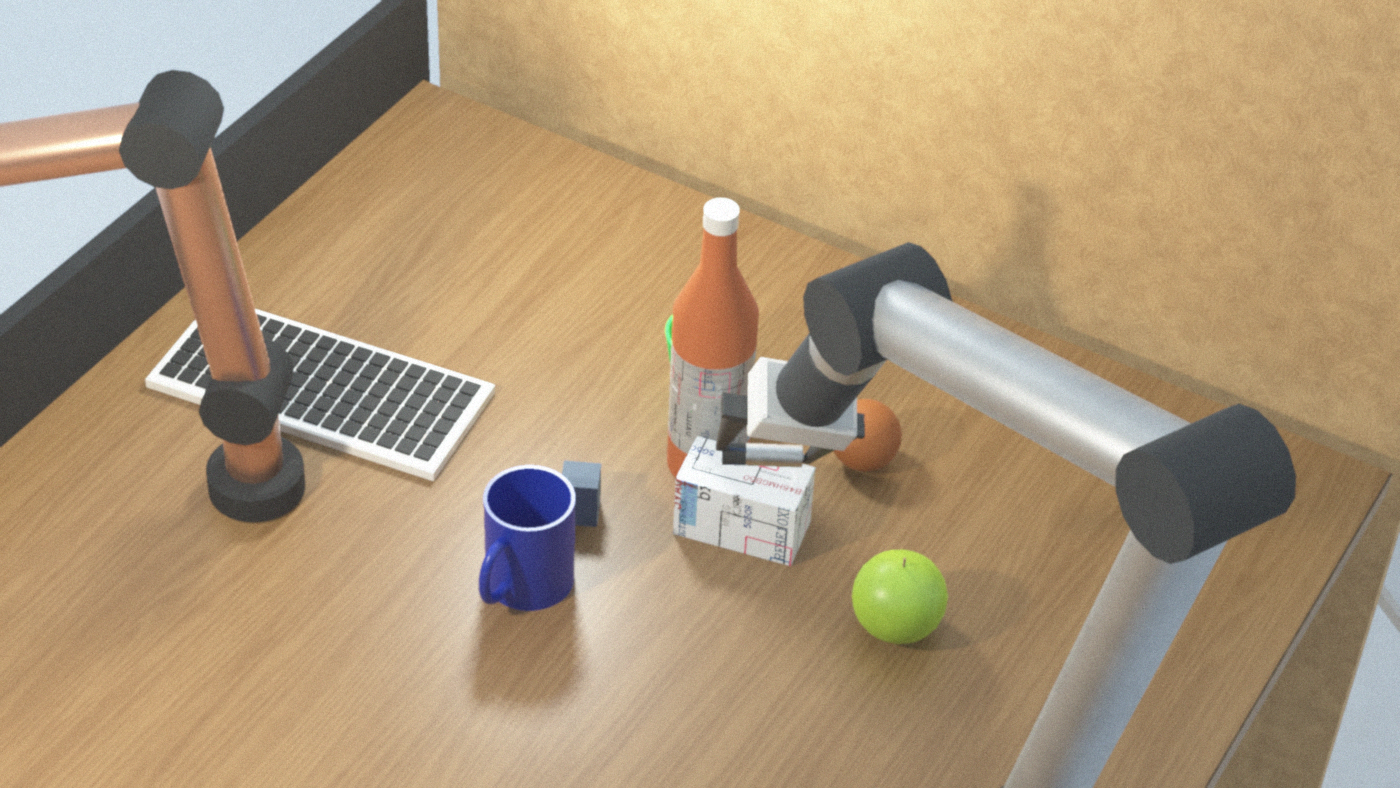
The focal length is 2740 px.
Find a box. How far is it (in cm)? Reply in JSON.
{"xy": [742, 504], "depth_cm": 241.6}
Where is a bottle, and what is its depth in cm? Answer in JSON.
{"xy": [710, 337], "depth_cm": 238.7}
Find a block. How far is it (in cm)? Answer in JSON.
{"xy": [585, 490], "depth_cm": 244.4}
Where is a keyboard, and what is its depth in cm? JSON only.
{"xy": [350, 396], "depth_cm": 256.3}
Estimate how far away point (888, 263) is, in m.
1.97
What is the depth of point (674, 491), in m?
2.51
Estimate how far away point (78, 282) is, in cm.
252.8
